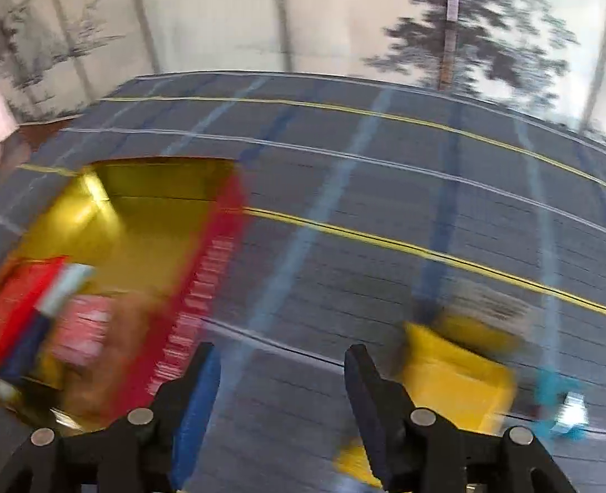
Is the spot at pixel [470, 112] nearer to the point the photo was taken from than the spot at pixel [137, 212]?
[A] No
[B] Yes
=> A
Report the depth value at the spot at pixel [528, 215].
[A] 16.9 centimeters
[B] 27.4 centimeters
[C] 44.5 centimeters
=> B
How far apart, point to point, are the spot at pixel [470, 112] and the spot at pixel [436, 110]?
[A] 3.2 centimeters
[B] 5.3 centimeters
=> B
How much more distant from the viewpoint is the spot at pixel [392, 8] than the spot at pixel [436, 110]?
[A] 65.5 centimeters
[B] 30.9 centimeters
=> B
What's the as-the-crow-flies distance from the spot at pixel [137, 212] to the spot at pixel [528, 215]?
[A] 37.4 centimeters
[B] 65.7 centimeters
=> A
